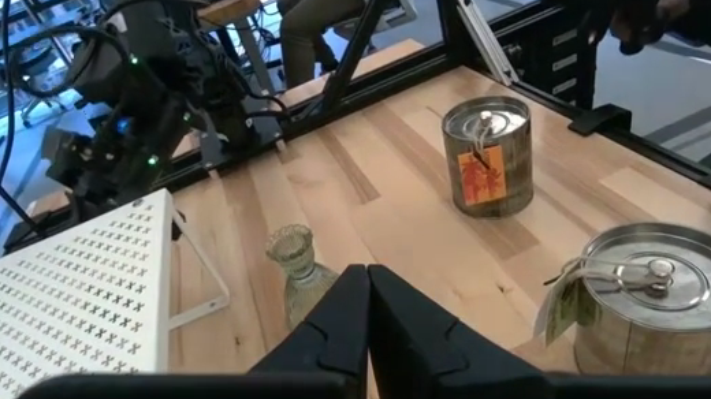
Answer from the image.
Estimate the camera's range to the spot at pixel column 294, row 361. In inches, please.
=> 2.4 inches
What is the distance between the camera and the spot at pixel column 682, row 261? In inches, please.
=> 10.1 inches
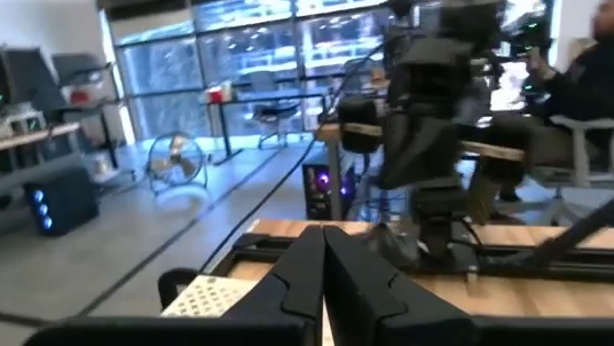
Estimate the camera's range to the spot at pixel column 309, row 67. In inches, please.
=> 208.0 inches
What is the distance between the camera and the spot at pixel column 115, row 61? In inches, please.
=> 227.5 inches
